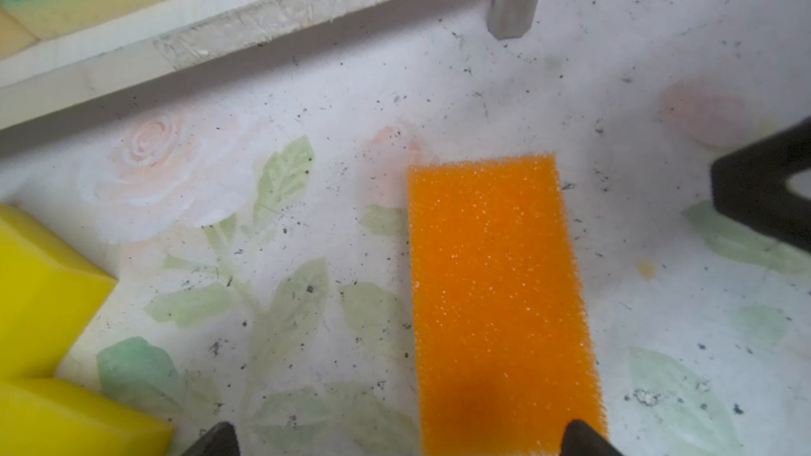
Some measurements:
From the camera's angle, does the orange sponge at [507, 376] head right if it's pushed at the yellow sponge at [58, 454]?
no
If a reach ended at the orange sponge at [507, 376] instead of the yellow sponge at [58, 454], which way must the arm go to fix it, left or right?
left
Ranking the objects by how close they appear to the image's bottom edge, closest first, does the orange sponge at [507, 376] rank above the yellow sponge at [58, 454]?
no
